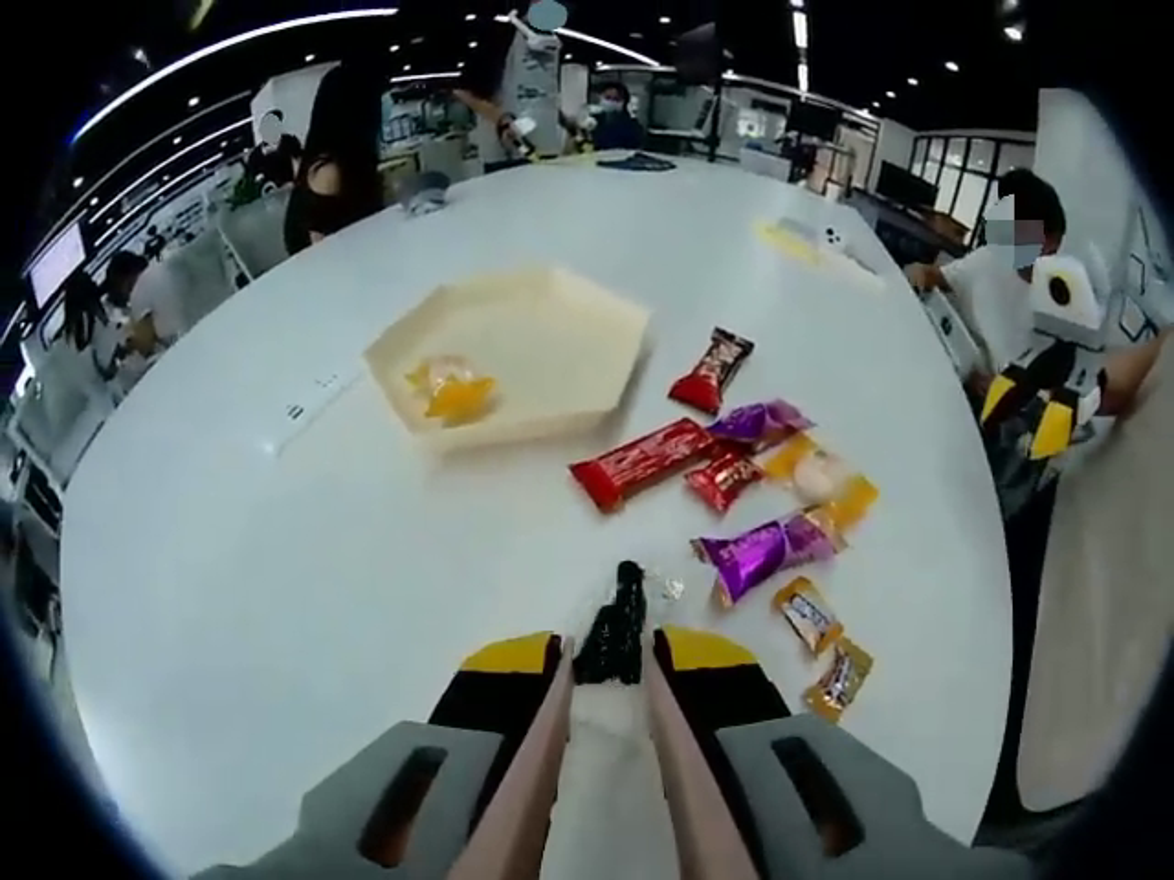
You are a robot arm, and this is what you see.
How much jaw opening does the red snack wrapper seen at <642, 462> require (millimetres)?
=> 22 millimetres
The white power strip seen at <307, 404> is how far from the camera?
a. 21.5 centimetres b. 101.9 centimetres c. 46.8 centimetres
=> a
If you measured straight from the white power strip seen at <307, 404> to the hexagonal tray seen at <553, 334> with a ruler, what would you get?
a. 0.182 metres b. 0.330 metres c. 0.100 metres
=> a
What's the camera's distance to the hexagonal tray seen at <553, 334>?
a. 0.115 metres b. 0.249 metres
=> b
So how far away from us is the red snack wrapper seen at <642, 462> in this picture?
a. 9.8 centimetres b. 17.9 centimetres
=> b
